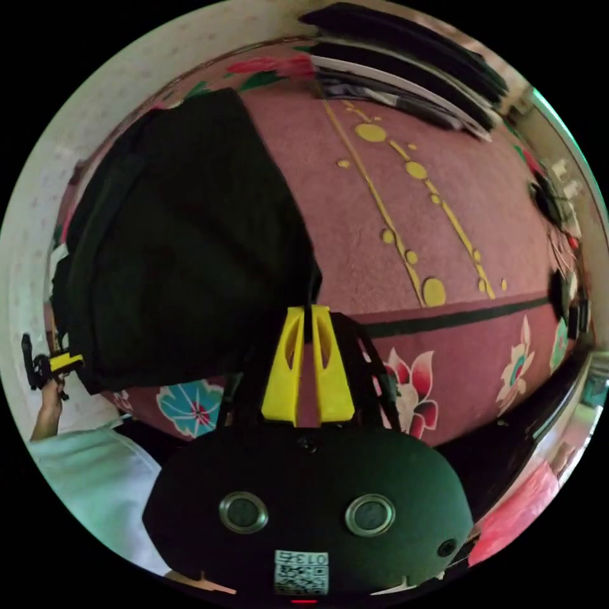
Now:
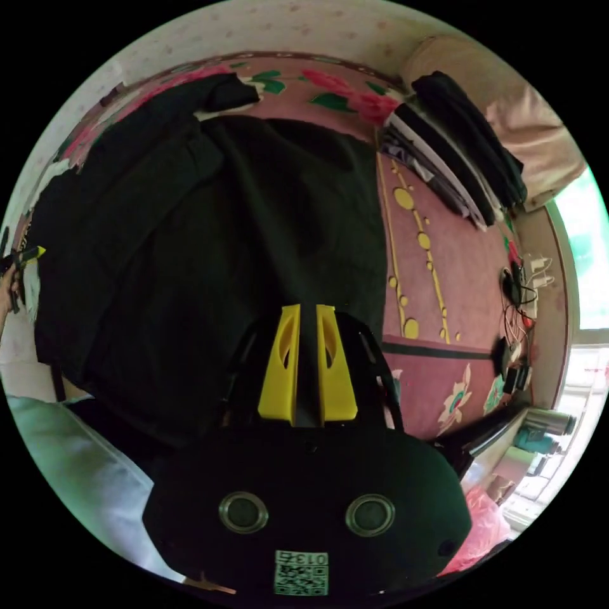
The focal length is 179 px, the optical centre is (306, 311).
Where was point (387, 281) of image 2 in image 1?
[380, 237]
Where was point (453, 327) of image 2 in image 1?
[495, 273]
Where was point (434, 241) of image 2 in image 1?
[430, 167]
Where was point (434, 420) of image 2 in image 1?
[491, 401]
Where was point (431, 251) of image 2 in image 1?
[430, 180]
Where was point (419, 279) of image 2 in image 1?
[426, 221]
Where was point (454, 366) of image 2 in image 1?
[507, 326]
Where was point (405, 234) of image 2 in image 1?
[387, 170]
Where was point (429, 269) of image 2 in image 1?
[436, 203]
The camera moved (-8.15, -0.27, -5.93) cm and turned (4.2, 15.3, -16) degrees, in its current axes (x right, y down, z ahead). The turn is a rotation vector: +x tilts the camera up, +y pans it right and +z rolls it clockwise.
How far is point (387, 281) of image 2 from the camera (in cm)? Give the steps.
Match in image 1: (380, 237)
Lens distortion: too large to triangulate
Depth: about 27.1 cm
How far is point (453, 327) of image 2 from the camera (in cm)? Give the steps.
Match in image 1: (495, 273)
Lens distortion: too large to triangulate
Depth: about 29.6 cm
